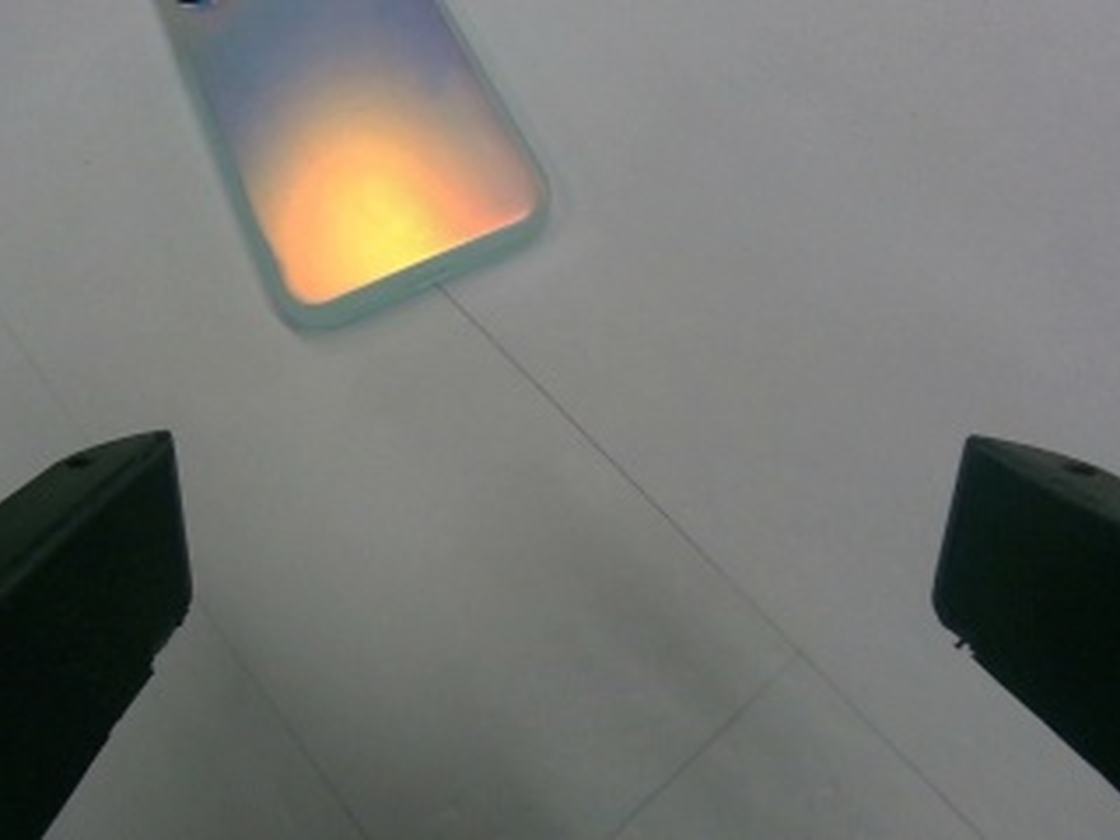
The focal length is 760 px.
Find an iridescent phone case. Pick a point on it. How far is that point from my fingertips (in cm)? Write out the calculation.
Where the fingertips would meet: at (548, 463), depth ≈ 11.2 cm
Iridescent phone case: at (372, 155), depth ≈ 20.9 cm
Ahead = object depth - fingertip depth = 20.9 - 11.2 = 9.7 cm
Right of the fingertips ≈ -4.1 cm
Down from the fingertips ≈ -7.9 cm
Straight-line distance = sqrt(ahead^2 + right^2 + down^2) = sqrt(9.7^2 + (-4.1)^2 + (-7.9)^2) = 13.2 cm
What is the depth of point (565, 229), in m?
0.198
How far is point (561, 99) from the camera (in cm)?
21.2
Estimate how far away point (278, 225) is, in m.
0.204
